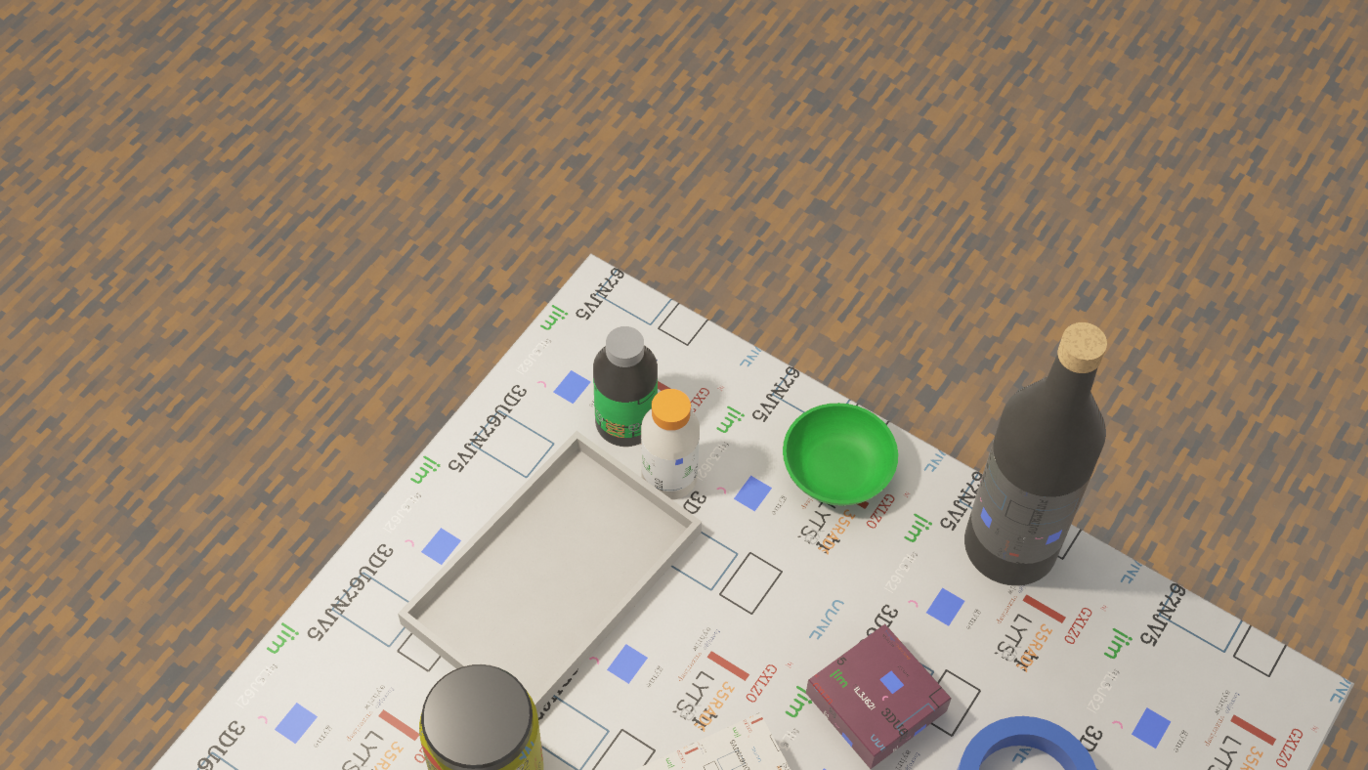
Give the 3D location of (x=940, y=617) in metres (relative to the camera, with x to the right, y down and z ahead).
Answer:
(0.202, 0.183, 1.513)

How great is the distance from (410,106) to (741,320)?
599 mm

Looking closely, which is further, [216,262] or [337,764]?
[216,262]

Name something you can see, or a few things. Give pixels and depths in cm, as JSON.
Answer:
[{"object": "box", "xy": [877, 696], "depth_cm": 144.7}]

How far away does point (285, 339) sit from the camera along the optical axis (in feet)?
8.463

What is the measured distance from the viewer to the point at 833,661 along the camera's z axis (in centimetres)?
146.2

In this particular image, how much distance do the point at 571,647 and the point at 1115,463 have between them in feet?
3.961

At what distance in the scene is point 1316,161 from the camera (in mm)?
2770

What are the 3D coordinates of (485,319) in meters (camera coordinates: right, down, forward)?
(-0.269, -0.089, 2.602)

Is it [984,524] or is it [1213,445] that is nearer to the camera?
[984,524]

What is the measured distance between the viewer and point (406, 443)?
98.41 inches

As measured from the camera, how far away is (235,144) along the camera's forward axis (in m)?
2.750

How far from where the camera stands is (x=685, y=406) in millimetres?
1479

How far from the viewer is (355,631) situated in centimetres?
149.7

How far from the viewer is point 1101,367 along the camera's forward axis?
2.580 m

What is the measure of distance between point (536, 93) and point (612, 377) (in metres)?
1.374

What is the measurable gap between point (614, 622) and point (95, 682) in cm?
106.9

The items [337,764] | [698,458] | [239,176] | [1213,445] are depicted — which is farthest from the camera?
[239,176]
